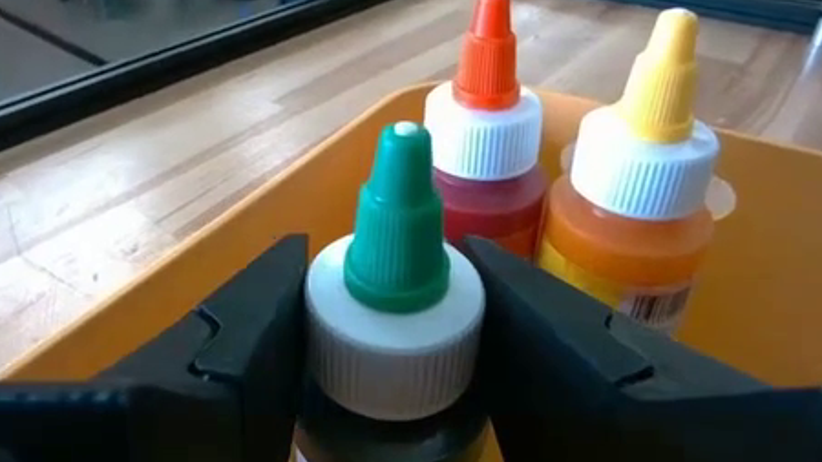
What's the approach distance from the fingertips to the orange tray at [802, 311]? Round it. about 4 centimeters
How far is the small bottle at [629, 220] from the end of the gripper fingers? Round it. about 5 centimeters
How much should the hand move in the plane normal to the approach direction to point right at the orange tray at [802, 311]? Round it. right 11 centimeters, down 3 centimeters
